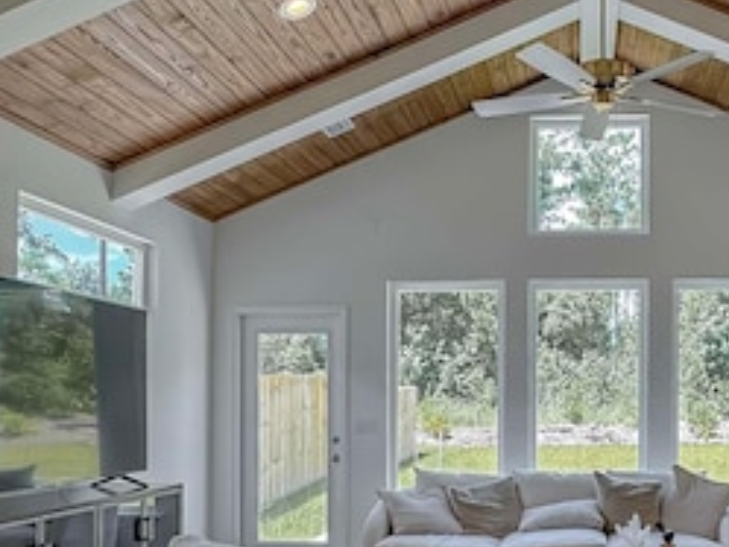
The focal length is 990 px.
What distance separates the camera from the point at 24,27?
13.8 ft

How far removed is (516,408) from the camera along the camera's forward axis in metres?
7.03

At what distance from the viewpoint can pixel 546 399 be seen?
701 centimetres

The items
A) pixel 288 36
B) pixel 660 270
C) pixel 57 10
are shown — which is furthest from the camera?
pixel 660 270

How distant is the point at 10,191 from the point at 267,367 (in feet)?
8.92

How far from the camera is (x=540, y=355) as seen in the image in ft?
23.2

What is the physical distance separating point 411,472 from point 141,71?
131 inches

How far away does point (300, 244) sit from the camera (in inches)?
297

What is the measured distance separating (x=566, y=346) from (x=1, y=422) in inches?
152

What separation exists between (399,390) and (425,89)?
2.15 m

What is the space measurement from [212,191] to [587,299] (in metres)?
2.70

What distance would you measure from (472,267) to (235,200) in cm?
175

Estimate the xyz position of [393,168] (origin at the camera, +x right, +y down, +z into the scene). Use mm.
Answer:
(249, -757, 7441)

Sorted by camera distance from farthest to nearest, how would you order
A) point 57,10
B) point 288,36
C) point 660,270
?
point 660,270 > point 288,36 > point 57,10

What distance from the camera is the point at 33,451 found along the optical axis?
4700 millimetres

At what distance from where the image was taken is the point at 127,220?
6480 millimetres

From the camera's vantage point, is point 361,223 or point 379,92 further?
point 361,223

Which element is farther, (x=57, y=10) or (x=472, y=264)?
(x=472, y=264)

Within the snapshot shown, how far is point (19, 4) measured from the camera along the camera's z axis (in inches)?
160

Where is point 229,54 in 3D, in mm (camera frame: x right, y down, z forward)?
(-641, -1110, 5480)

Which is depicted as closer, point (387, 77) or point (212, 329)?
point (387, 77)

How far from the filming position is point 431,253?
24.0 ft

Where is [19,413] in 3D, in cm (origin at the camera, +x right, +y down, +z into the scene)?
(-142, 62, 461)
